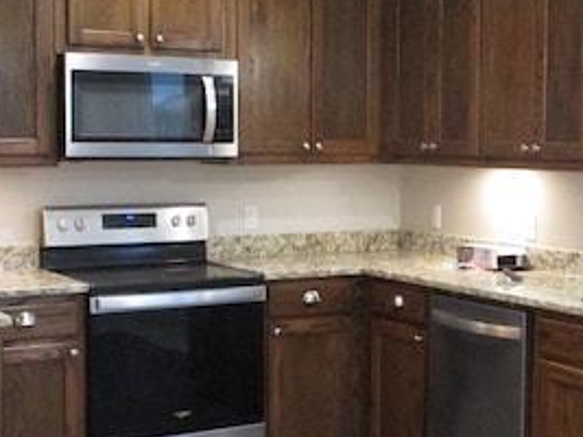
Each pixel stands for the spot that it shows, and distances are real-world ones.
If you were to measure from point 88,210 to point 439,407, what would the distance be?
1683 millimetres

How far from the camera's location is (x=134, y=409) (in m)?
4.43

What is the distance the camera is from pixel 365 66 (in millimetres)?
5245

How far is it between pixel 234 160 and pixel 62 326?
113 cm

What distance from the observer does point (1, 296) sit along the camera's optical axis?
4150mm

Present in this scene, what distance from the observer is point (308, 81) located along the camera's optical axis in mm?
5106

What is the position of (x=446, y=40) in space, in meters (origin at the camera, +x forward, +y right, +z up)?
(4.86, 0.67, 0.77)

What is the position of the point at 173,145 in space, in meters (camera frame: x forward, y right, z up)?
(4.74, -0.49, 0.30)

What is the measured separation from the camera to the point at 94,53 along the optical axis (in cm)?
459

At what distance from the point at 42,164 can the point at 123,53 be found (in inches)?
22.1

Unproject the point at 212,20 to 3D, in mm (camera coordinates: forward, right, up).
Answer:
(4854, -331, 839)

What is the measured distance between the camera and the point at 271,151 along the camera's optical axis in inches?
199

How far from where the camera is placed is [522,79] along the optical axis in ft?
14.5

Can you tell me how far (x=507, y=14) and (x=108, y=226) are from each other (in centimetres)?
189

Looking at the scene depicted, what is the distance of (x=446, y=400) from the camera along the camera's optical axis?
4.45m

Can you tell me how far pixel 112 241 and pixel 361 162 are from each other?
1.20 m

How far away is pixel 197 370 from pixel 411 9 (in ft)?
6.19

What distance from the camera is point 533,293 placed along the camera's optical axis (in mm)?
4068
